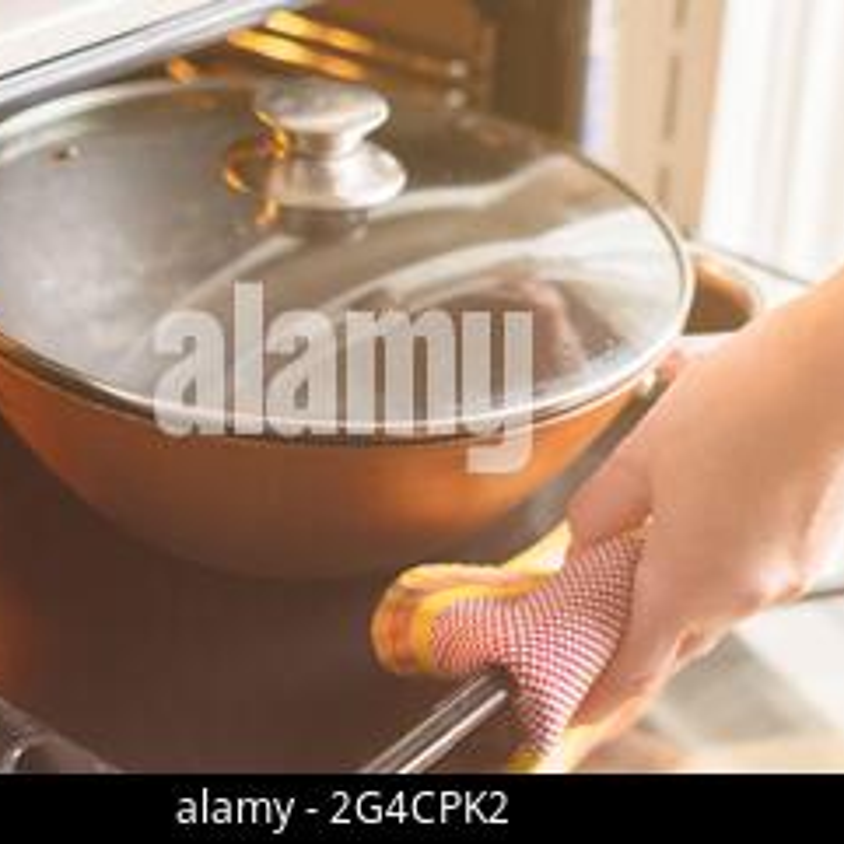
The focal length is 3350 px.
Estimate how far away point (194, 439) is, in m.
1.15
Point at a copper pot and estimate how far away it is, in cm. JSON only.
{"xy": [327, 253], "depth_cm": 125.7}
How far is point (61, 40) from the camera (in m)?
1.06
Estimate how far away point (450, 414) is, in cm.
116.0
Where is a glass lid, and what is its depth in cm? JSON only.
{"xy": [302, 257], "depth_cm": 125.2}
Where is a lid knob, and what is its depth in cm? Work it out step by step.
Position in the image: (323, 148)
Opposite edges: (257, 106), (400, 190)
Span in pixels = sqrt((400 - 257)^2 + (190 - 106)^2) = 166 px
Real span ≈ 6.3 cm
Distance = focal length * real span / span in pixels = 3350 * 6.3 / 166 = 127.1 cm
